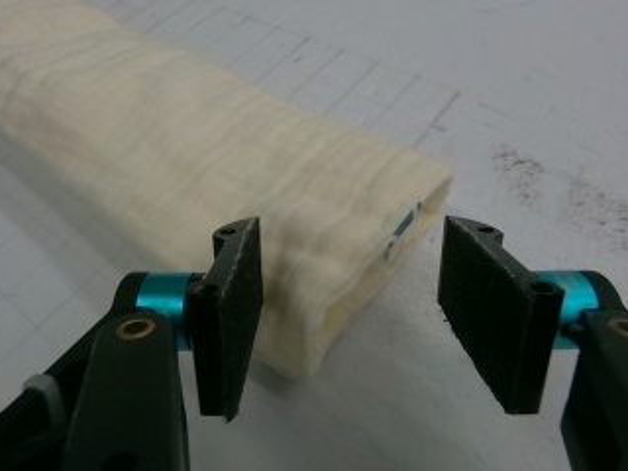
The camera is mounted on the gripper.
From where the camera stands, is the spot at pixel column 356, row 440 or the spot at pixel column 18, row 97 closer?
spot at pixel column 356, row 440
whats closer to the camera the spot at pixel column 305, row 348 or the cloth located at column 189, row 148
spot at pixel column 305, row 348
how far the spot at pixel column 18, row 97 from the cloth located at column 189, row 148
Answer in cm. Leave out the unit.
7.2
